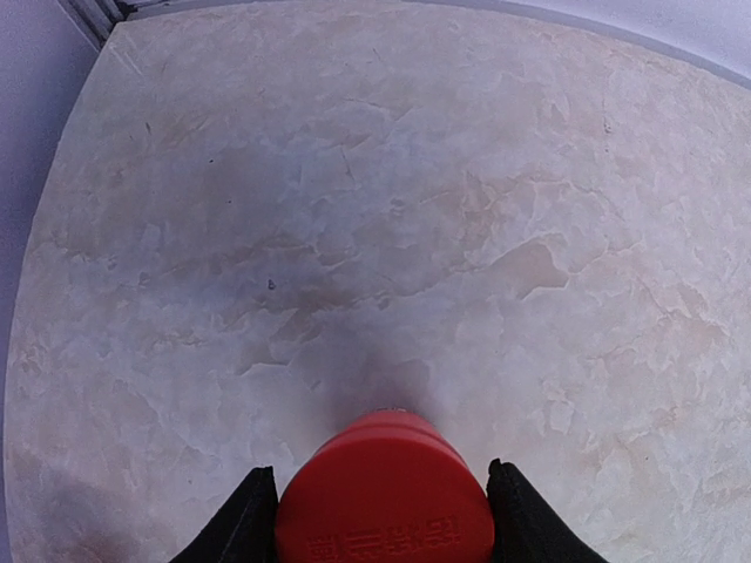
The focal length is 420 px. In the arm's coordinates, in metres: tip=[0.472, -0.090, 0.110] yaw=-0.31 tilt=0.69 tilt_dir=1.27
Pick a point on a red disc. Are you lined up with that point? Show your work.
Red disc: at (387, 493)
Spot straight below the gripper: (382, 487)
Error right in the picture ≈ 0.001 m
Error up in the picture ≈ 0.004 m
Picture right, in the arm's axes = (cos(yaw), sin(yaw)) = (cos(-0.31), sin(-0.31)) = (0.952, -0.305)
Picture up, in the arm's axes = (-sin(yaw), cos(yaw)) = (0.305, 0.952)
Move = error right * picture right + error up * picture up = 0.001 * (0.952, -0.305) + 0.004 * (0.305, 0.952) = (0.002, 0.004) m
New position = tip + move = (0.472, -0.090) + (0.002, 0.004) = (0.474, -0.086) m
Distance to move = sqrt(0.002^2 + 0.004^2) = 0.004 m
Lined up (within 0.02 m)? 0.004 < 0.02, so yes
